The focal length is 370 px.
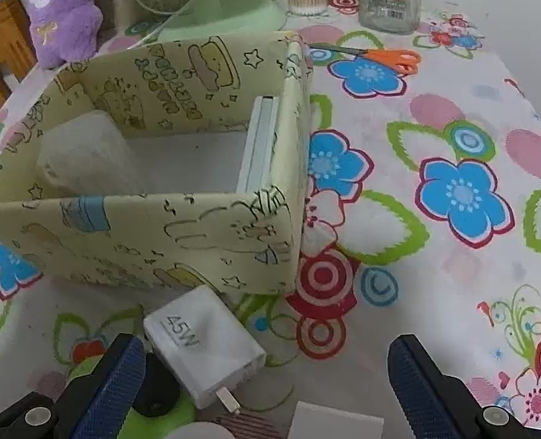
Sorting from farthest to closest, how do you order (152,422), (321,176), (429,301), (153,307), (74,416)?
(321,176), (153,307), (429,301), (152,422), (74,416)

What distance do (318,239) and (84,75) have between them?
0.754 ft

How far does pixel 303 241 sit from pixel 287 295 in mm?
44

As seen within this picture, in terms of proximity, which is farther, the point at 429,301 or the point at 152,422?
the point at 429,301

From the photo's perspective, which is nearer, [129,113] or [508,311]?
[508,311]

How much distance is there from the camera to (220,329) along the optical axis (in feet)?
0.633

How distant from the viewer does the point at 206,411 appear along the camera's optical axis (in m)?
0.191

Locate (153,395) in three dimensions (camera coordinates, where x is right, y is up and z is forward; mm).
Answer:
(-66, -99, 187)

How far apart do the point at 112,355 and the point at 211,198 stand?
0.078 metres

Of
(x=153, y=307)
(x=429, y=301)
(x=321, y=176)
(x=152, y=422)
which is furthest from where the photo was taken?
(x=321, y=176)

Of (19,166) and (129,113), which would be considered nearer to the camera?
(19,166)

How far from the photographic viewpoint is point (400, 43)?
392 millimetres

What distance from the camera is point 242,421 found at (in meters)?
0.187

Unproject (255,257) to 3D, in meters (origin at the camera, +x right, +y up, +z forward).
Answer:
(-0.007, -0.019, 0.188)

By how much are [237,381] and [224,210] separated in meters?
0.098

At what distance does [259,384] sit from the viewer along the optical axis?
199 millimetres

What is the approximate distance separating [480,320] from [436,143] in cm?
15.5

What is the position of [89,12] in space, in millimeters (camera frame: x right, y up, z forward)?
(-262, 309, 441)

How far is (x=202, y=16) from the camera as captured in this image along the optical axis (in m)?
0.428

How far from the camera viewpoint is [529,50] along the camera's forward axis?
0.516 m

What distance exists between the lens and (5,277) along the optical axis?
265mm

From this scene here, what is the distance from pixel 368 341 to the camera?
0.205 m

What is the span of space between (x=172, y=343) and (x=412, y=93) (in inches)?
12.03
